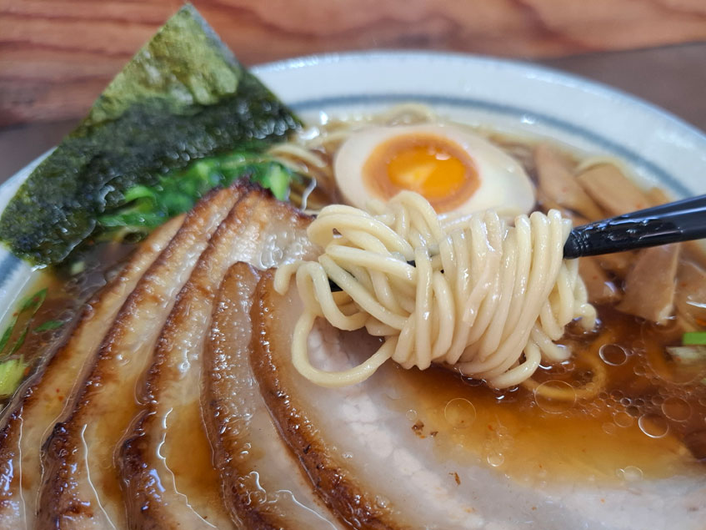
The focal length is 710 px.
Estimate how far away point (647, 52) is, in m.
0.261
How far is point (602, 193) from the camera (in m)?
0.185
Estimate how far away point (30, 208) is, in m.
0.167
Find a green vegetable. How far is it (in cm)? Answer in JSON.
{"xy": [194, 188], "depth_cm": 18.6}
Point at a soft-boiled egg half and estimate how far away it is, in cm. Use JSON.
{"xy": [431, 170], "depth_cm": 19.2}
